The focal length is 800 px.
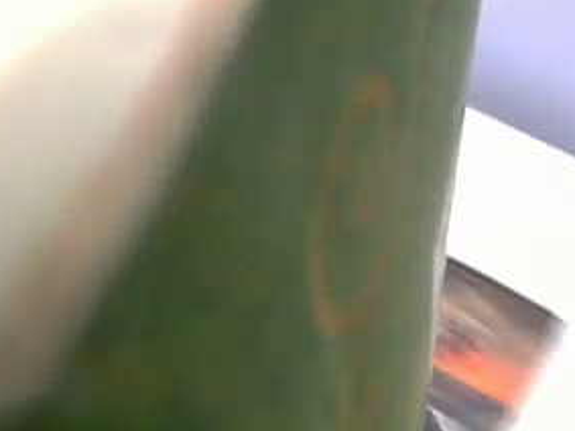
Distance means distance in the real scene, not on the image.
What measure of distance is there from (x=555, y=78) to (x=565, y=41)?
39mm

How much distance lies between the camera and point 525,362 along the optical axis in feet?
1.83

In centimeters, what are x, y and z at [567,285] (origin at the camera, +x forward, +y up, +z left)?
(63.9, -5.6, -23.3)

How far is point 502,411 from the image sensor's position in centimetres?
52.7

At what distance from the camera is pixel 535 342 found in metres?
0.58

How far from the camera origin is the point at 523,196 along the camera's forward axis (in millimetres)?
719

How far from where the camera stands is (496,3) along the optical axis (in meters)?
0.79

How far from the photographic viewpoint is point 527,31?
77.7cm

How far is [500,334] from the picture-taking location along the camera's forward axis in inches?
22.40

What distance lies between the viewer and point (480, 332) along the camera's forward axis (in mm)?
568

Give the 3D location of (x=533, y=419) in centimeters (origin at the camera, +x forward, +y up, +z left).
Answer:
(53.9, -14.4, -17.5)
